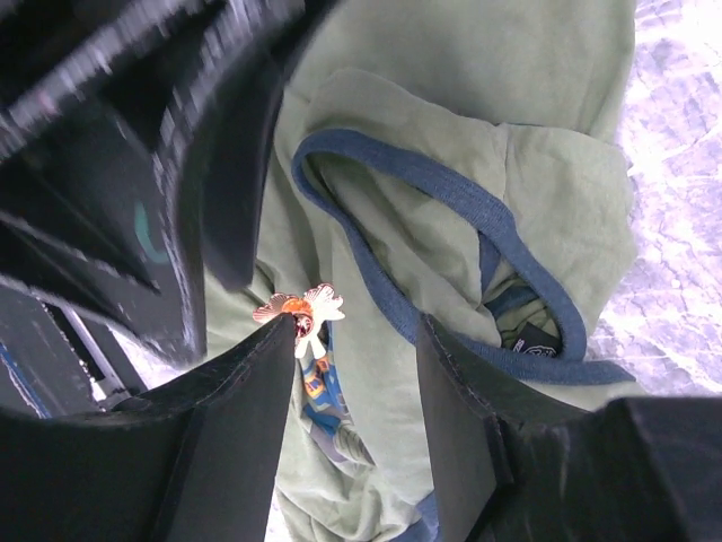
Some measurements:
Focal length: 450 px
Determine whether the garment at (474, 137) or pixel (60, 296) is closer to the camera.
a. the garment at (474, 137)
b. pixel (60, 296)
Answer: b
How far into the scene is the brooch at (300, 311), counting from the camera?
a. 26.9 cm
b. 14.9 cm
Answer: b
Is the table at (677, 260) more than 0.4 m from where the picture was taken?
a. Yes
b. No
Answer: b
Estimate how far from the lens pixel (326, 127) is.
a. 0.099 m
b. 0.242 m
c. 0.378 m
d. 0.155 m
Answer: b
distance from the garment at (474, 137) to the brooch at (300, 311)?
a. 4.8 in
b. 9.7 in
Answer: a
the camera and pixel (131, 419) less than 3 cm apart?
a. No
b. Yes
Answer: a
